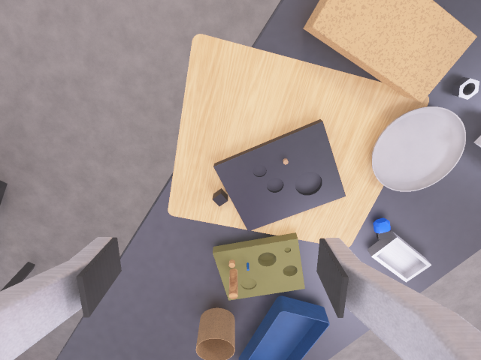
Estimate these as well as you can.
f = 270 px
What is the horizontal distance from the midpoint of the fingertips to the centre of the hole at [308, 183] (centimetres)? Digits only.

17

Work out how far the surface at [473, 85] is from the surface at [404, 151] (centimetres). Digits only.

12

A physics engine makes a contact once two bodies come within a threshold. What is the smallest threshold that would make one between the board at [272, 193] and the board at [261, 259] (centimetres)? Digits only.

3

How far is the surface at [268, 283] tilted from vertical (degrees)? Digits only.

90

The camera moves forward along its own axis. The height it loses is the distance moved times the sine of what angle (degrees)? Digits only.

63

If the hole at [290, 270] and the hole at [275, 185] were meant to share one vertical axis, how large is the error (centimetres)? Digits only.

19

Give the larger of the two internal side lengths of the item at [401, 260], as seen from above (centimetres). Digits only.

10

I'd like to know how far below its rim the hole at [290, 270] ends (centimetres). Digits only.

1

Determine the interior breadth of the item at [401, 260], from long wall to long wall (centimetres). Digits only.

5

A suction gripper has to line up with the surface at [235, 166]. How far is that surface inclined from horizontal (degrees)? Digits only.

0

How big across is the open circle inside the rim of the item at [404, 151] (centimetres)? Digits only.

14

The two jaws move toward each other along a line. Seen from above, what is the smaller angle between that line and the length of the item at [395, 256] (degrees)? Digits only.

38

